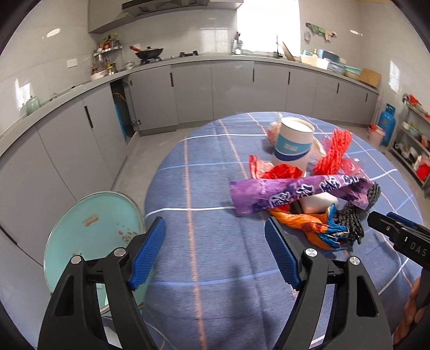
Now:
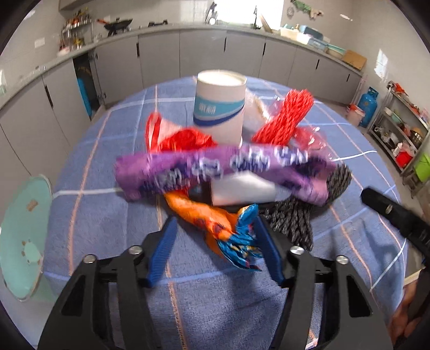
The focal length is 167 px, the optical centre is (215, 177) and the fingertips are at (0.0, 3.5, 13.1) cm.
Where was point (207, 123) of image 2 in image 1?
[291, 158]
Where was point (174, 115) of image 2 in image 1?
[246, 147]
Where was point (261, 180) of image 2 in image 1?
[330, 196]
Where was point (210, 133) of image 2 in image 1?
[294, 165]
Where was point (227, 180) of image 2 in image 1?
[312, 197]
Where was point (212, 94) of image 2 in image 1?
[294, 137]
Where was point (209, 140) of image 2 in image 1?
[296, 171]
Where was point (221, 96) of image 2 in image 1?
[300, 139]
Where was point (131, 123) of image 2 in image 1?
[214, 153]
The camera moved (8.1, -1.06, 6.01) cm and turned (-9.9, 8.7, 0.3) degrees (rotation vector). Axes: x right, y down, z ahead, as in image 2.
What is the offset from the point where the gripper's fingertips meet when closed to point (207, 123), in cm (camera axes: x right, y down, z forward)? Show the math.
Same point in image 1: (291, 158)
Lens distortion: too large to triangulate
Depth by eye ≈ 16.8 cm
Right of the camera ≈ -0.8 cm
Down from the camera ≈ -5.6 cm
From the fingertips = (right, down, depth) - fingertips = (-0.8, -5.6, 16.8) - (0.0, 3.5, 13.1) = (-0.8, -9.1, 3.7) cm
Between the fingers? no
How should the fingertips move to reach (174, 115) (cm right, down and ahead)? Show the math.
Same point in image 1: (246, 147)
Lens distortion: too large to triangulate
Depth by eye ≈ 24.1 cm
Right of the camera ≈ -6.4 cm
Down from the camera ≈ -9.6 cm
From the fingertips = (right, down, depth) - fingertips = (-6.4, -9.6, 24.1) - (0.0, 3.5, 13.1) = (-6.4, -13.1, 11.0) cm
Between the fingers? no
